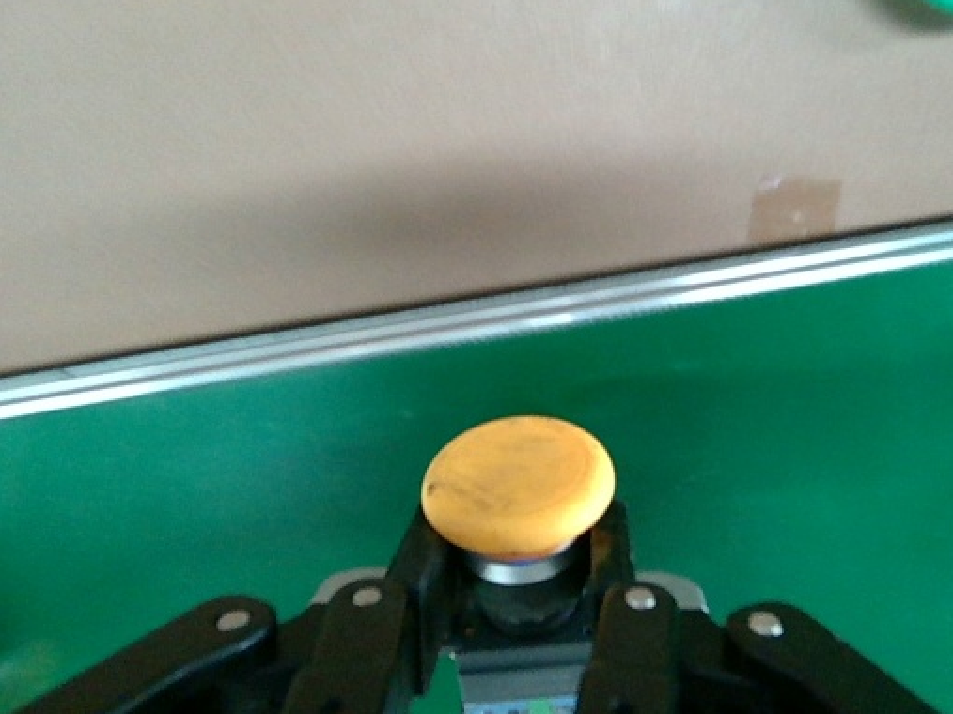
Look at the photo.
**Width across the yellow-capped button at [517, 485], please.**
~1.5in

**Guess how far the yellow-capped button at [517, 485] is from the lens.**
~5.5in

